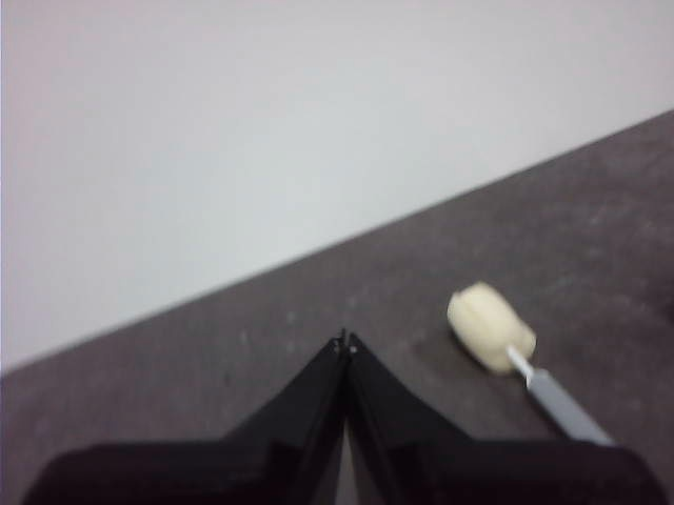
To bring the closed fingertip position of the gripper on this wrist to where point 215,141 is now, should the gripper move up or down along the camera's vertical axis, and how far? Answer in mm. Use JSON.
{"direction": "up", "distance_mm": 191}

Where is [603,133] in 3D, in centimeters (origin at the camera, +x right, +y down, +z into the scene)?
(49.7, -23.1, 92.4)

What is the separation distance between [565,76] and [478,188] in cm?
25.2

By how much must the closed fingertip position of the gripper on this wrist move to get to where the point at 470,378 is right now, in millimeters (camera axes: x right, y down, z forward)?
(110, 83, 289)

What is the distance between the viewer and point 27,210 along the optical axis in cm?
65.0

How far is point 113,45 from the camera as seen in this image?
24.63 inches

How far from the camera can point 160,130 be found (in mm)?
673

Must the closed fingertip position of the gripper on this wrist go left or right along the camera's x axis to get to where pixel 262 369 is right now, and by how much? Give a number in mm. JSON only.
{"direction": "left", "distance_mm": 90}

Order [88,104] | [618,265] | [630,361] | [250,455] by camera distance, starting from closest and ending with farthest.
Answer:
[250,455]
[630,361]
[618,265]
[88,104]

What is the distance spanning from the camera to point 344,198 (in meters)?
0.791

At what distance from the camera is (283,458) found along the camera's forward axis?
0.203ft

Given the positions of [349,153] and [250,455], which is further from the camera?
[349,153]

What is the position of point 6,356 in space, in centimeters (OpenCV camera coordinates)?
(-49.1, 15.0, 69.6)

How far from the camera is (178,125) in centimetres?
67.9

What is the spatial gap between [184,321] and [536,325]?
18.62 inches

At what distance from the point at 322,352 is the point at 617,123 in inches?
39.77

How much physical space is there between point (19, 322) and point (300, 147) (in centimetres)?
48.0

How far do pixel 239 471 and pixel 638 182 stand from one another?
79.4 cm

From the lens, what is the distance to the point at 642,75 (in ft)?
2.999

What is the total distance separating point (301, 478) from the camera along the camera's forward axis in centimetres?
7.4

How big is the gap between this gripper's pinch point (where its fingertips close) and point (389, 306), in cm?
44.6

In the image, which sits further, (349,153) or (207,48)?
(349,153)

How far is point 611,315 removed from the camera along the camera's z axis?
44.9 centimetres

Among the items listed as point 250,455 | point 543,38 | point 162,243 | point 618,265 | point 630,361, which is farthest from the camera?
point 543,38

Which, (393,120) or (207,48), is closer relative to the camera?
(207,48)

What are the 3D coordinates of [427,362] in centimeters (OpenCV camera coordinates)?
(7.8, 10.4, 45.6)

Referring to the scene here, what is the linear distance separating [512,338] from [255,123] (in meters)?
0.490
